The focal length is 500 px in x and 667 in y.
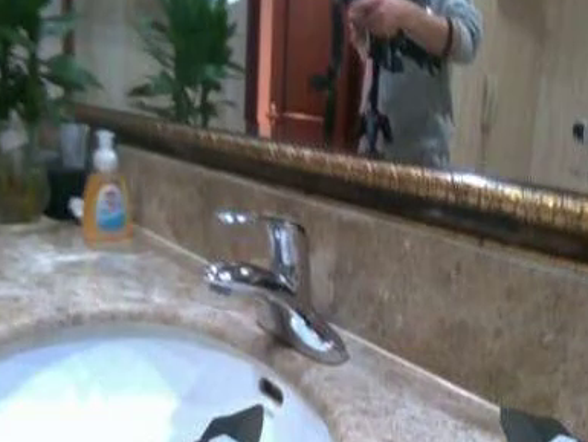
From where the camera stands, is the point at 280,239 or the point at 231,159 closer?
the point at 280,239

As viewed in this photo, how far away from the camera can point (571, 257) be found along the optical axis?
1.431 ft

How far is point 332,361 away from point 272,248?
124 millimetres

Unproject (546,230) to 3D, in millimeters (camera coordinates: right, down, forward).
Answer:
(241, 6, 448)

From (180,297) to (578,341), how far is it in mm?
543

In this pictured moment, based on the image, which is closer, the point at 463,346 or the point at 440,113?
the point at 463,346

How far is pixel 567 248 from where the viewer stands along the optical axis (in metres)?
0.436

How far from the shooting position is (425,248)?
55.8 cm

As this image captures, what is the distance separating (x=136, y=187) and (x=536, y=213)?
0.875m

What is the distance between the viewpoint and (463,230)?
1.725 feet

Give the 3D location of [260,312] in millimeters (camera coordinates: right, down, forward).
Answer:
(-43, 92, 670)

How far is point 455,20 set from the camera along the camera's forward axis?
117.3 centimetres

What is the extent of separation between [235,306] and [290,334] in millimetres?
145

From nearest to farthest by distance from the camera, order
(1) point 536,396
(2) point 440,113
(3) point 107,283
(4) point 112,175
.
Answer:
(1) point 536,396 < (3) point 107,283 < (4) point 112,175 < (2) point 440,113

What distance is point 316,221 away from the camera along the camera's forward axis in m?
0.694

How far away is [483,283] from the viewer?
503mm

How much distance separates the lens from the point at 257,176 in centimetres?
80.6

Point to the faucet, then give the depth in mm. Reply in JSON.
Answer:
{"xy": [275, 283], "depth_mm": 583}
